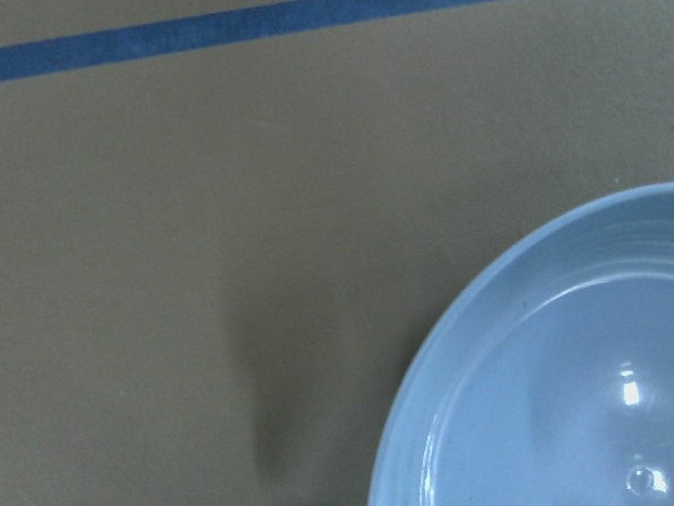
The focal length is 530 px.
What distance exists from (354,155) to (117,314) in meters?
0.087

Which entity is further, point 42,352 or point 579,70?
point 579,70

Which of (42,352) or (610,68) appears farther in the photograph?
(610,68)

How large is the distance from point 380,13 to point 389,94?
26mm

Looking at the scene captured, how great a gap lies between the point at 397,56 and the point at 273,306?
8.9cm

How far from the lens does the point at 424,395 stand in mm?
166

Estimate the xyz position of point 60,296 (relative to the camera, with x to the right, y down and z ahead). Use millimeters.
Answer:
(-82, 13, 155)

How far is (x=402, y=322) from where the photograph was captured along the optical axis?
6.72 inches

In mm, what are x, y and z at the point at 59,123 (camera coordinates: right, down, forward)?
(-82, -38, 154)

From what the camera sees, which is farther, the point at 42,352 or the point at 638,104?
the point at 638,104

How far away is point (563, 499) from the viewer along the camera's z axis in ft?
0.562

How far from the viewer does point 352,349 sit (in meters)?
0.169

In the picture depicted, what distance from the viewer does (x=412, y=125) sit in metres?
0.169

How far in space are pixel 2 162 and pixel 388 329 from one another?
0.414 feet

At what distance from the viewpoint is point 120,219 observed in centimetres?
15.7

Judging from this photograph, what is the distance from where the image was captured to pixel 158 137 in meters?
0.158

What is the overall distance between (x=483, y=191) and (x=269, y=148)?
2.79 inches

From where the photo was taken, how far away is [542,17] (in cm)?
17.4

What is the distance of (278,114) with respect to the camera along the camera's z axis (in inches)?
6.42

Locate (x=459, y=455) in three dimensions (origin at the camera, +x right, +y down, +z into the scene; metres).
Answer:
(0.039, 0.064, 0.168)

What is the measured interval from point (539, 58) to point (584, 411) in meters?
0.117
